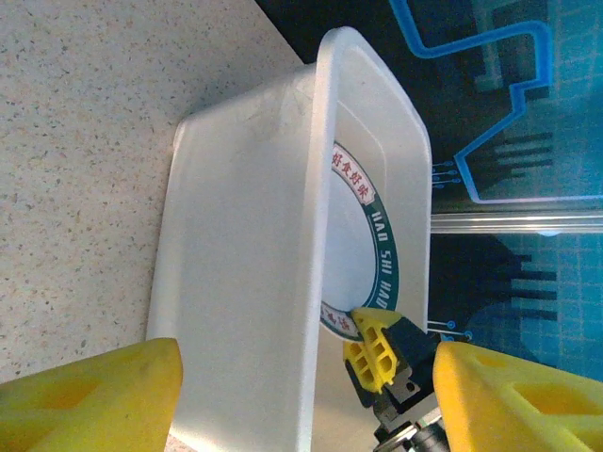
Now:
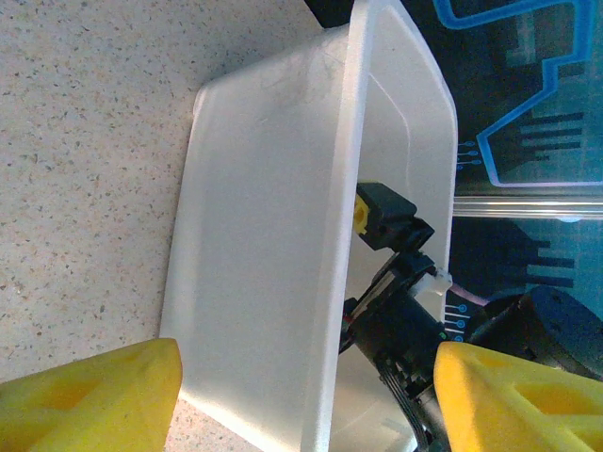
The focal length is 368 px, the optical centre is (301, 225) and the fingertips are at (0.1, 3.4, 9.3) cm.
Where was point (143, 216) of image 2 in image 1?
[125, 248]
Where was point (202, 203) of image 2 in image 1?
[182, 234]
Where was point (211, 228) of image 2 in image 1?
[192, 258]
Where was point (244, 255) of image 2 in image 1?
[224, 283]
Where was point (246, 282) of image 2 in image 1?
[227, 309]
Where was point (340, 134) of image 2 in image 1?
[311, 167]
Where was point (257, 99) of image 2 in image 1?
[234, 133]
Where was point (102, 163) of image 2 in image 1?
[82, 199]
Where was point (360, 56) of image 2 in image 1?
[327, 94]
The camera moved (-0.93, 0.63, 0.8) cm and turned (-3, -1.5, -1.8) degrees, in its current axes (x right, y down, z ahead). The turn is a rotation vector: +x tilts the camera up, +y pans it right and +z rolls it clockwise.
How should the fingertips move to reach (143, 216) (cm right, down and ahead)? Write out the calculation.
In image 1: (125, 248)
Lens distortion: small
With the camera's turn undone = (125, 248) rotated by (3, 1.5, 1.8) degrees = (137, 223)
Parallax in y = 223 − 216 = 7 px, too small to triangulate
Depth ≈ 29.4 cm
Right of the camera = (x − centre x) × depth / focal length = (143 − 301) × 29.4 / 368 = -12.6 cm
Down from the camera = (y − centre y) × depth / focal length = (216 − 225) × 29.4 / 368 = -0.7 cm
Offset = (right, down, depth) − fingertips = (-12.6, -0.7, 29.4) − (0.1, 3.4, 9.3) = (-12.7, -4.1, 20.1) cm
Between the fingers? no
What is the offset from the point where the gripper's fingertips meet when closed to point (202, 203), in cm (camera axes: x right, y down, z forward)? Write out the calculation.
In image 1: (182, 234)
Lens distortion: small
With the camera's turn undone = (182, 234) rotated by (3, 1.5, 1.8) degrees = (193, 211)
Parallax in x = 193 − 202 = -9 px, too small to triangulate
Depth ≈ 29.5 cm
Right of the camera = (x − centre x) × depth / focal length = (202 − 301) × 29.5 / 368 = -7.9 cm
Down from the camera = (y − centre y) × depth / focal length = (203 − 225) × 29.5 / 368 = -1.8 cm
Offset = (right, down, depth) − fingertips = (-7.9, -1.8, 29.5) − (0.1, 3.4, 9.3) = (-8.0, -5.2, 20.2) cm
Between the fingers? no
